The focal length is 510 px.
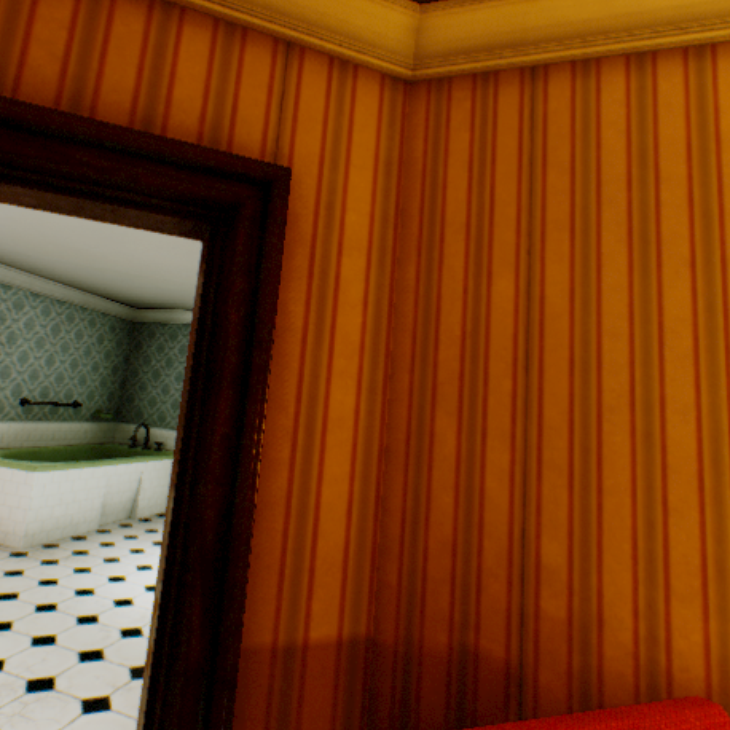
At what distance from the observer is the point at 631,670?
5.01ft

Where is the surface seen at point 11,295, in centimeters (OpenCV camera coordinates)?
(-473, -93, 629)

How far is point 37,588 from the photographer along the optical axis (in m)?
4.29

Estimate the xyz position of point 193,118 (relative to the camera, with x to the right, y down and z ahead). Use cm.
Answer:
(-54, -78, 149)

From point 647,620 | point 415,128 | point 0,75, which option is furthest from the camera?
point 415,128

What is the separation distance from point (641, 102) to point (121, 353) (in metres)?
8.55

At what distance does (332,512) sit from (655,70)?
174 cm

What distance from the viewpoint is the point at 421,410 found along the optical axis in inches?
67.7

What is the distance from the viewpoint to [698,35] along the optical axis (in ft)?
5.27

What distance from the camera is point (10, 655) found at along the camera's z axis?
3.23 m

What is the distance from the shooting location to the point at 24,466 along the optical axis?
5336 mm

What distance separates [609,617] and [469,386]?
2.35 ft

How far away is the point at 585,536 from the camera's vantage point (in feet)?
5.19

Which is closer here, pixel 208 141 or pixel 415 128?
pixel 208 141

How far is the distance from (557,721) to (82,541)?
6.02m

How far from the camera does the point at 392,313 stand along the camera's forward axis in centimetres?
177

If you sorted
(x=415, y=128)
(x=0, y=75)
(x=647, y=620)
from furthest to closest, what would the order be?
(x=415, y=128), (x=647, y=620), (x=0, y=75)

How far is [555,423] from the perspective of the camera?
5.34ft

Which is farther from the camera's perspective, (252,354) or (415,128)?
(415,128)

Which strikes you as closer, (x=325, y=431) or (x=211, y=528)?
(x=211, y=528)

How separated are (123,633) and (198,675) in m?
3.00

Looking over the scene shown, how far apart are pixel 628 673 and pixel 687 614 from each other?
222 millimetres

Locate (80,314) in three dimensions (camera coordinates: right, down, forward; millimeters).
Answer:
(-4457, -793, 7480)
